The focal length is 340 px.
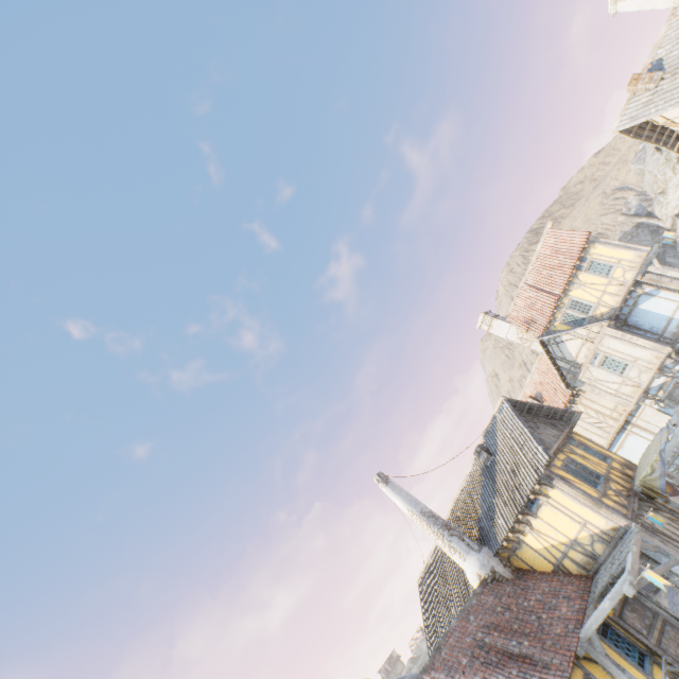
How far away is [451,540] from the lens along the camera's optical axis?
15438mm

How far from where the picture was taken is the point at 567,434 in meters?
17.0

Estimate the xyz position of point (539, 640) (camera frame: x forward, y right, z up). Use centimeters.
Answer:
(1078, 635, -955)

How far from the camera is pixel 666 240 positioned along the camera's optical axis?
67.8ft

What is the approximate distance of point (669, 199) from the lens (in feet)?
148

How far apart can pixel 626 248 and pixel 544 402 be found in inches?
441

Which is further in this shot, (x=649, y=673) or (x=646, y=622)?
(x=646, y=622)

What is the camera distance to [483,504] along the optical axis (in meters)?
16.4

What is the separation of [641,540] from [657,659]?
3424 millimetres

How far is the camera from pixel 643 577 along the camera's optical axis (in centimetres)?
973

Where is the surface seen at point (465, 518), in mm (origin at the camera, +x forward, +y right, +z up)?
(17641, 6533, -9289)

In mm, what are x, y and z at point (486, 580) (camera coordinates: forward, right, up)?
(14109, 6107, -10031)

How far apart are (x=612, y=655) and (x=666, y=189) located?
5738 centimetres

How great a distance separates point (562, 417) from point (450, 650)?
12174 millimetres

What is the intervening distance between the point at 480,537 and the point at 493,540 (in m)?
1.37

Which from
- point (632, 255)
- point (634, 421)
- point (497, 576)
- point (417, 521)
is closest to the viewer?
point (497, 576)

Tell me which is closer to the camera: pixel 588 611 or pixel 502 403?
pixel 588 611

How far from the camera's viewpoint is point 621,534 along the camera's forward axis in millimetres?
11930

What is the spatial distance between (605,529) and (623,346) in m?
11.9

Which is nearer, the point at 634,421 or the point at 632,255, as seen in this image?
the point at 632,255

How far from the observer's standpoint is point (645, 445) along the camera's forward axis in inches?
825

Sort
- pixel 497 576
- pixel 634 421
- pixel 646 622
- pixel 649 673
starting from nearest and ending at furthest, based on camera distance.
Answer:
pixel 649 673 → pixel 646 622 → pixel 497 576 → pixel 634 421

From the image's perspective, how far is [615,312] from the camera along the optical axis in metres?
20.2
